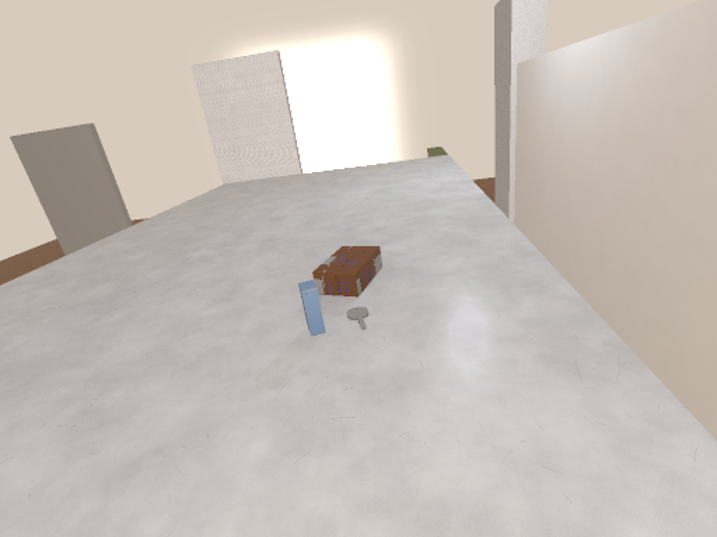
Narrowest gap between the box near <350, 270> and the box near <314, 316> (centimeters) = 6.5
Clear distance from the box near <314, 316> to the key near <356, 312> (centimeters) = 3.0
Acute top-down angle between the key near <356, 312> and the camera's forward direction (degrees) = 8
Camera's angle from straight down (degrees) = 68
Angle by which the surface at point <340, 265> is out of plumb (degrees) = 90
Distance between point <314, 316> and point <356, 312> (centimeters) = 5.8
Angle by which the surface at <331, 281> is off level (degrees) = 90
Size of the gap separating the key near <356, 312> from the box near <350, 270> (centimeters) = 3.1
